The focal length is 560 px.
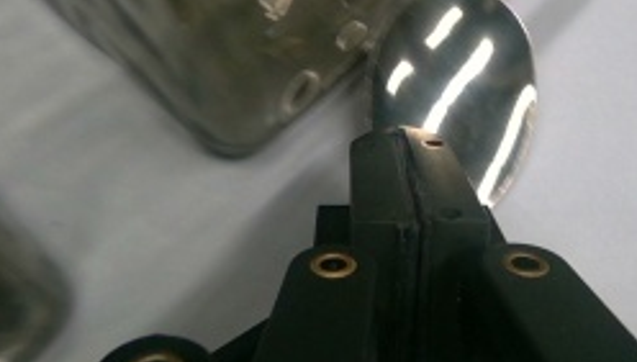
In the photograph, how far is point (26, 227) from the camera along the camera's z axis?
11.1 cm

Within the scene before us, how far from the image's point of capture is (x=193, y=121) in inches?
4.56

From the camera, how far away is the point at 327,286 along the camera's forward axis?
65mm

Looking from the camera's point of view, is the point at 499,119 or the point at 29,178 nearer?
the point at 499,119

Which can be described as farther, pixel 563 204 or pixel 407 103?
pixel 563 204

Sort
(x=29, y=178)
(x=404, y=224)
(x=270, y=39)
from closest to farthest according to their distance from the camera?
(x=404, y=224) → (x=270, y=39) → (x=29, y=178)

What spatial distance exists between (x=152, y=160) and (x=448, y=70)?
63 millimetres

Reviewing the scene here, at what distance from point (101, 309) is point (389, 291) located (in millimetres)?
58

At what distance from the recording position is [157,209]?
0.373 ft

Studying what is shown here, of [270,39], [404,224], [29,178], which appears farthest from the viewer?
[29,178]

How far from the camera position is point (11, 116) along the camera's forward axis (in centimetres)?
12.1

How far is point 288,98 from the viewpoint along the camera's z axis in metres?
0.112

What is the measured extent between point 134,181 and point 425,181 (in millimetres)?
64

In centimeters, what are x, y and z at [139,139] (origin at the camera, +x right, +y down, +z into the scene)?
(-3.8, -0.9, 12.0)

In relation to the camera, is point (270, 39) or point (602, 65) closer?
point (270, 39)

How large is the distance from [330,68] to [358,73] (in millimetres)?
15

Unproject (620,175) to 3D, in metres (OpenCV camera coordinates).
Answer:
(0.068, -0.001, 0.122)

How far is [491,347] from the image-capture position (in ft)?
0.208

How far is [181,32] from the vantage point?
3.49 inches

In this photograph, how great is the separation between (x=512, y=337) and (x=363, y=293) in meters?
0.016

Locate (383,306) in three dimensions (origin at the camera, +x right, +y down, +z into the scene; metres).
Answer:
(0.009, 0.016, 0.074)

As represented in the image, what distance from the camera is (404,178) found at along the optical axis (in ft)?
0.273

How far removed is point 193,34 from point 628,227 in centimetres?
9.6
